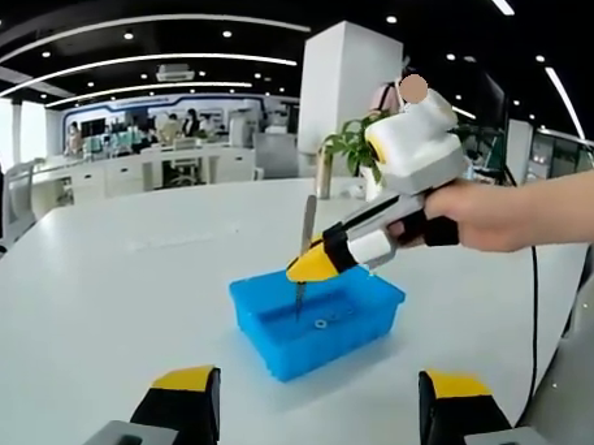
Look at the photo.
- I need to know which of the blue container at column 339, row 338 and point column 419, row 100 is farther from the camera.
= blue container at column 339, row 338
